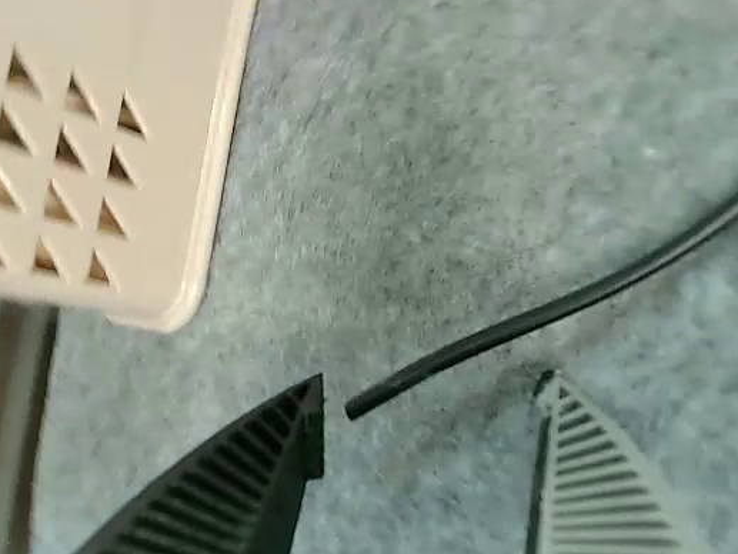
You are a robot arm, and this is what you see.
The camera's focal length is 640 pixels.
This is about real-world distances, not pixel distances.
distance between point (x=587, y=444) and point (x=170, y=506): 6.5 centimeters
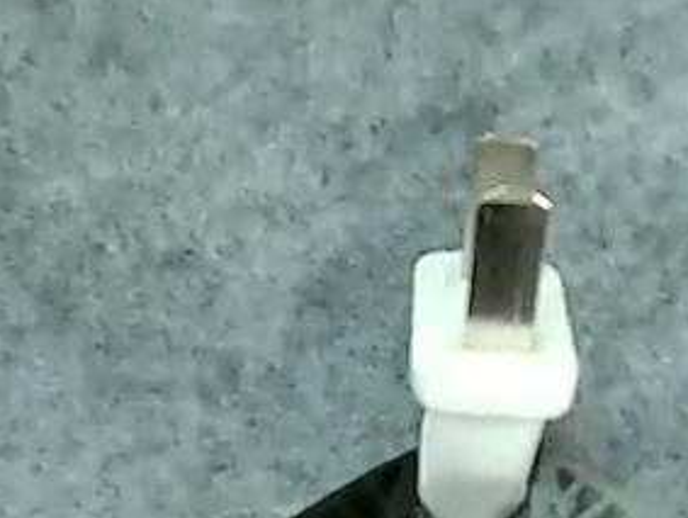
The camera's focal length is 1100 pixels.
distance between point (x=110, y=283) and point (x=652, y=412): 5.6 centimeters
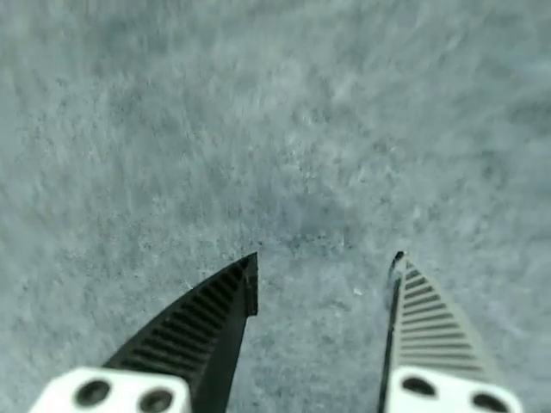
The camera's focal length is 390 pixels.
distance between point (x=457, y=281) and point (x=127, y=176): 14.5 centimeters
